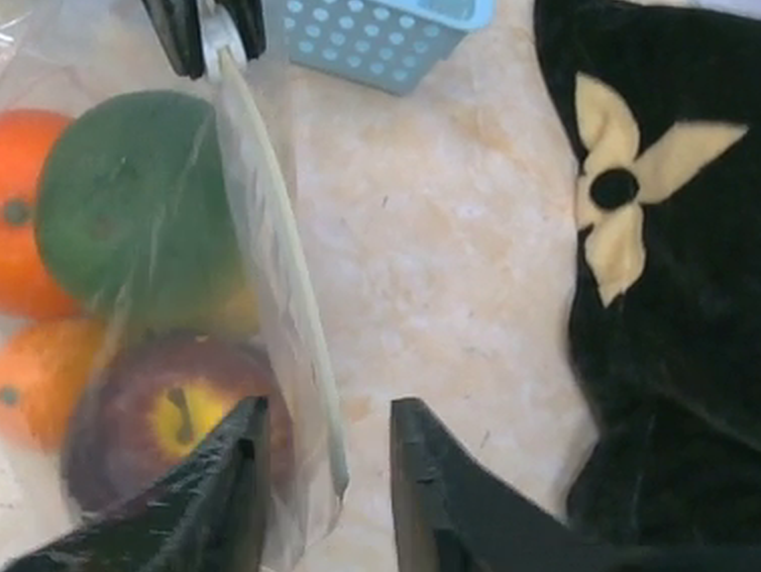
Judging by the camera image, is 'the gripper is not to the right of the food seen at 170,413' true or false?
False
Would telling the robot to swing its gripper leftward in the camera frame send it toward it or away from it, with respect to the food seen at 170,413?
Toward it
